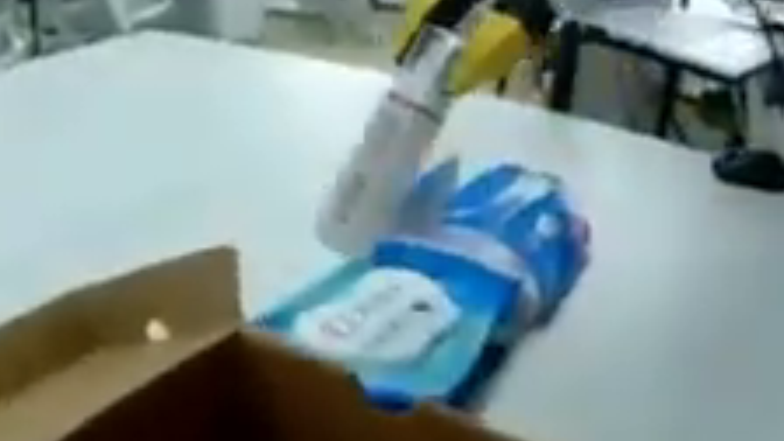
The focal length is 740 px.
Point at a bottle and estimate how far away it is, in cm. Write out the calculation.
Position in the image: (390, 152)
Edge pixels: (339, 253), (449, 33)
Apparent size = √((449 - 339)² + (253 - 33)²) = 246 px
True size ≈ 12.1 cm
Distance from the camera = focal length × true size / apparent size = 740 × 12.1 / 246 = 36.4 cm
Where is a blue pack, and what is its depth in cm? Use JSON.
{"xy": [484, 257], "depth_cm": 48.6}
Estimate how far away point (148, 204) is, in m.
0.64
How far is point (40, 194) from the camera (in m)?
0.65
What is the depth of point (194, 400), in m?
0.31
